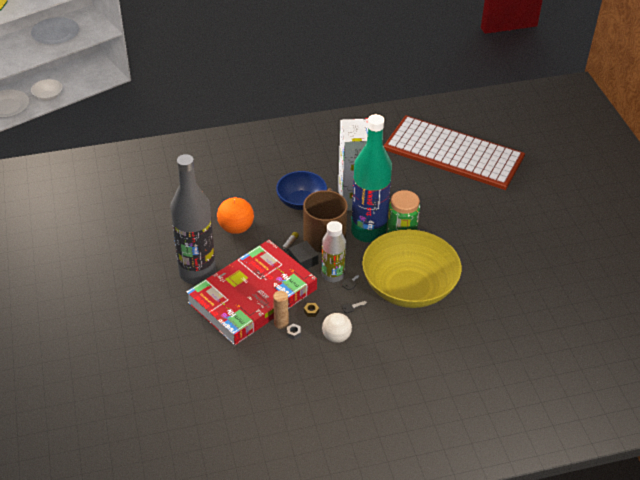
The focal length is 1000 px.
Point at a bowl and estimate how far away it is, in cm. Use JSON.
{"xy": [298, 188], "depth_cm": 222.2}
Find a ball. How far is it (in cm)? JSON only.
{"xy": [336, 327], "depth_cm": 188.7}
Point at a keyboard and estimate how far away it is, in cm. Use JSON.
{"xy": [455, 152], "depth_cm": 230.0}
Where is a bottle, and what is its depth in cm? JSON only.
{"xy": [333, 253], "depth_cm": 197.5}
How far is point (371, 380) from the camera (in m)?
1.864
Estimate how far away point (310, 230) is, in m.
2.063
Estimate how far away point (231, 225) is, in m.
2.086
